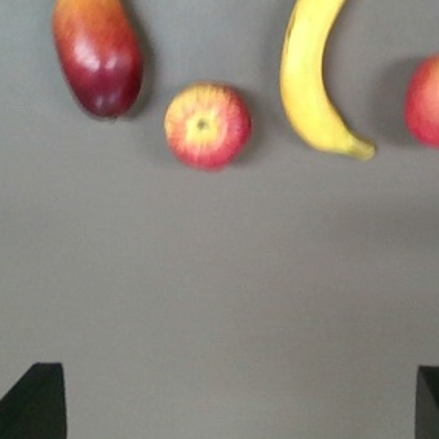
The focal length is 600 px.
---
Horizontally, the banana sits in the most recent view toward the right.
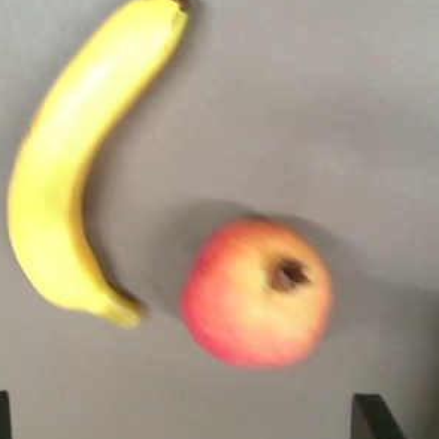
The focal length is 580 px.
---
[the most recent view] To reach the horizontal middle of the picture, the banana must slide right.
